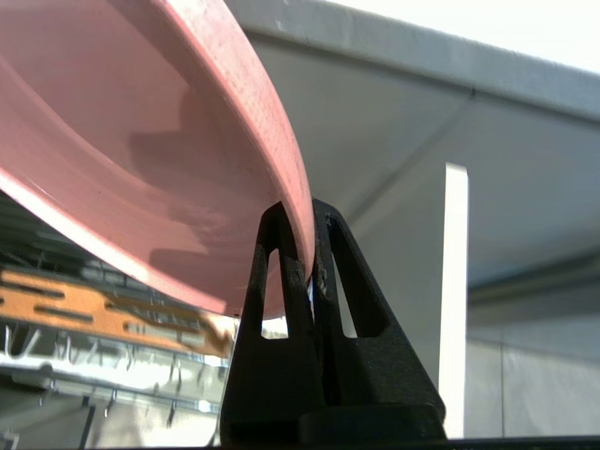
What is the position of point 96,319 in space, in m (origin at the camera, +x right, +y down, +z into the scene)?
(-0.219, 0.101, 0.421)

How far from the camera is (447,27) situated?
0.265 metres

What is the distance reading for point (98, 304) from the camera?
1.388ft

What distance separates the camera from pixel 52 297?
0.414 meters

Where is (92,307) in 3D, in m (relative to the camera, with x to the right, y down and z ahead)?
(-0.224, 0.089, 0.421)

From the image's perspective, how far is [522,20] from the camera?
0.277m

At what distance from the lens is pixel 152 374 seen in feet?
1.444

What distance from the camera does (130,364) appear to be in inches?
17.19

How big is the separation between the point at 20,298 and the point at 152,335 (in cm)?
14.3

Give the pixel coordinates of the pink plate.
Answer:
(110, 137)

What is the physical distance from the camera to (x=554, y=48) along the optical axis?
0.276m

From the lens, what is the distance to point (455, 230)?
0.309m
